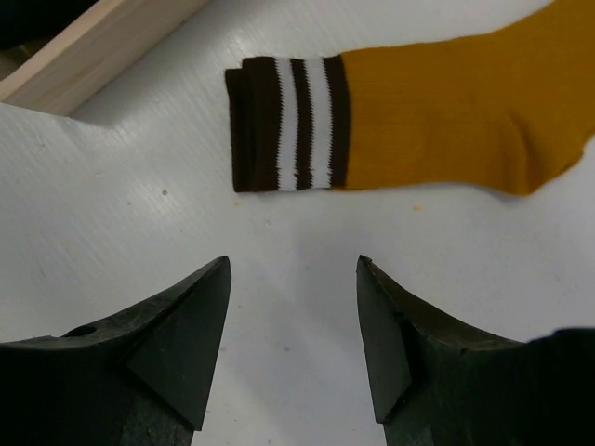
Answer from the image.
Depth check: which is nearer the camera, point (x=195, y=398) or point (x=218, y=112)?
point (x=195, y=398)

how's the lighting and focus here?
Lighting is dim and the image is a bit soft, but the main shapes are still clear.

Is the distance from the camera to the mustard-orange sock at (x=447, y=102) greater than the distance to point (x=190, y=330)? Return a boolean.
true

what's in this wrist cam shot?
A mustard sock with a dark brown cuff and two white stripes lies on a pale surface, with the edge of a wooden box or tray at top left and two black gripper fingers at the bottom.

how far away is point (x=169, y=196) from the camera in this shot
21.6 cm

